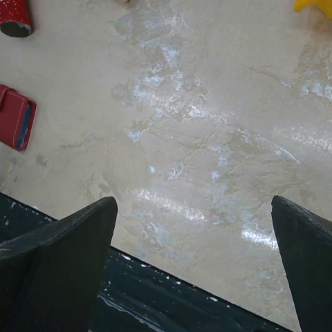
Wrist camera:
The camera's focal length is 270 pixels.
In this image, how far are the gripper's fingertips from the card holder at pixel 3,114? Use a full sentence.
=> The distance from the fingertips to the card holder at pixel 3,114 is 37.1 cm.
